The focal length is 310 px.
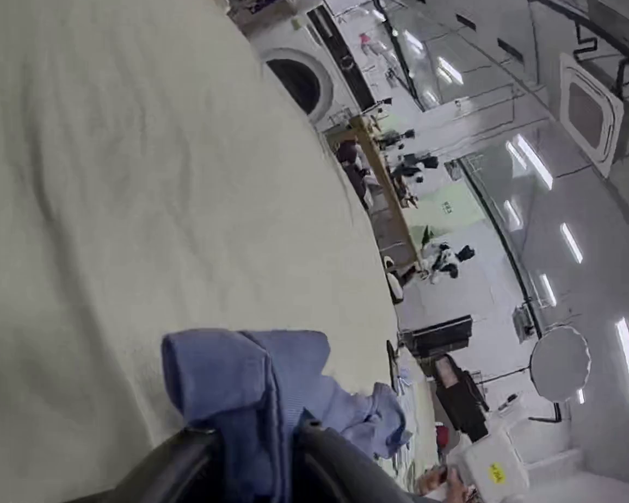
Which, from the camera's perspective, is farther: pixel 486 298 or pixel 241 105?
pixel 486 298

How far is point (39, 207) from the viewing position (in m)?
0.123

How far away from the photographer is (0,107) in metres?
0.104

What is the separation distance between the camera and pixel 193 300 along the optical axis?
0.742 feet

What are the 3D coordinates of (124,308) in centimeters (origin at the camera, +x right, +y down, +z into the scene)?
(-11.5, 3.4, 16.3)

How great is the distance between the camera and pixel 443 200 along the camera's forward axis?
550.1 cm

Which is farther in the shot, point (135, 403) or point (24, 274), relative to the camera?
point (135, 403)

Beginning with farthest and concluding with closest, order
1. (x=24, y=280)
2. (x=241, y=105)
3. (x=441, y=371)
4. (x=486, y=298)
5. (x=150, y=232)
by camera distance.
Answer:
1. (x=486, y=298)
2. (x=241, y=105)
3. (x=441, y=371)
4. (x=150, y=232)
5. (x=24, y=280)

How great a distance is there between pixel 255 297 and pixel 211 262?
0.234ft

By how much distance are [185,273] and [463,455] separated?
1.207ft

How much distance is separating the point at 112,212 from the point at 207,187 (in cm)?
12.9

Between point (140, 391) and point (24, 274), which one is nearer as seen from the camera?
point (24, 274)

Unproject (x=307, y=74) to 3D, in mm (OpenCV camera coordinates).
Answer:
(-3, -806, 1280)

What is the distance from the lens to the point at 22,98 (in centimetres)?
11.9

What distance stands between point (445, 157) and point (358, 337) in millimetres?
7281

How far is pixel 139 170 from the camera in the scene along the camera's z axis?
21.2 centimetres

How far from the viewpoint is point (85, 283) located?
0.465 ft

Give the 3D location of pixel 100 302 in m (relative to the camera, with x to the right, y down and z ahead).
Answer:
(-0.123, 0.029, 0.148)

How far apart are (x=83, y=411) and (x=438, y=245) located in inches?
187.62

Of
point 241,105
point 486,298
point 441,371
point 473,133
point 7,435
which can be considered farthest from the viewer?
point 473,133

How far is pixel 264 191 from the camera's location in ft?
1.420

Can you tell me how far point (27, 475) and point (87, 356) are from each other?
0.073 m

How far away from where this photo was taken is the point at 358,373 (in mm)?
570
